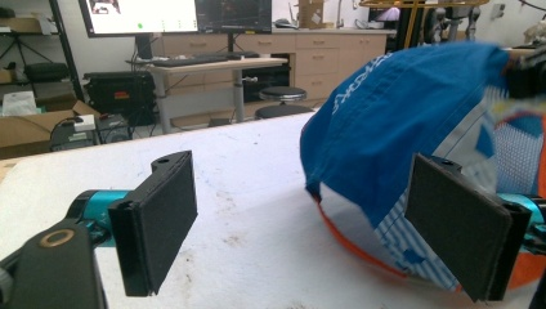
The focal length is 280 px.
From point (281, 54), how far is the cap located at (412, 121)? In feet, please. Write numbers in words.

nine feet

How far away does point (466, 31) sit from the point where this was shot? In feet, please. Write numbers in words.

eleven feet

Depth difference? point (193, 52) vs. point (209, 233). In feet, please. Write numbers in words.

seven feet

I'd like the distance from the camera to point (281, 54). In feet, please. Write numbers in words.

nine feet

